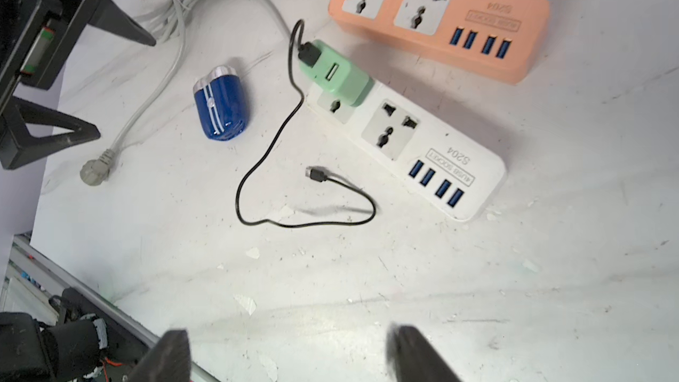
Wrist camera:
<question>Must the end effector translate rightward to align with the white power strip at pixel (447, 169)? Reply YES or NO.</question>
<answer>YES</answer>
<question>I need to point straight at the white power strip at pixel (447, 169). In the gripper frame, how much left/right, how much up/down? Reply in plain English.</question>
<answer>To center the white power strip at pixel (447, 169) on the tool axis, the gripper moves 4.4 inches right and 1.5 inches down.</answer>
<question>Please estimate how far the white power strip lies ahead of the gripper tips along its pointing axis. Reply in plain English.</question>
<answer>To be level with the white power strip, the gripper must still advance 6.1 inches.</answer>
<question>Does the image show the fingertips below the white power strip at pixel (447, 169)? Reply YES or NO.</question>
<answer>YES.</answer>
